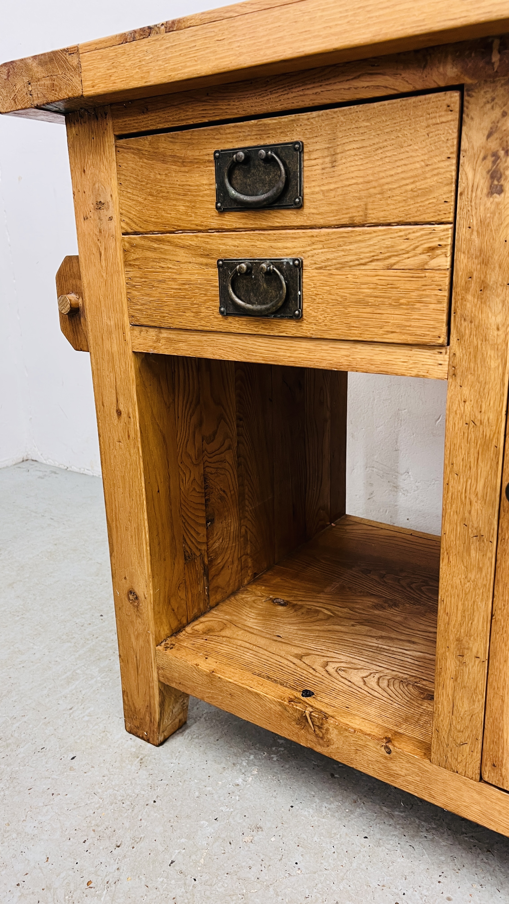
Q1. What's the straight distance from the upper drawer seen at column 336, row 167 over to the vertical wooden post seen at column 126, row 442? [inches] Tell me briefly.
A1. Around 20.0 inches, point to point.

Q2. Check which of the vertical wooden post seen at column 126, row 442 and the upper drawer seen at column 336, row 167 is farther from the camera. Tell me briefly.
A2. The vertical wooden post, by depth.

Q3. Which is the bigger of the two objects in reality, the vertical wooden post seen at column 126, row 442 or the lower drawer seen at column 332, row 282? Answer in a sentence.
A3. It's the vertical wooden post.

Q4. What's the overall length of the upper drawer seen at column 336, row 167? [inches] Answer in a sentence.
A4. I'd put the upper drawer seen at column 336, row 167 at 14.9 inches.

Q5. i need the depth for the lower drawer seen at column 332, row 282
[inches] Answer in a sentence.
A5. Its depth is about 42.9 inches.

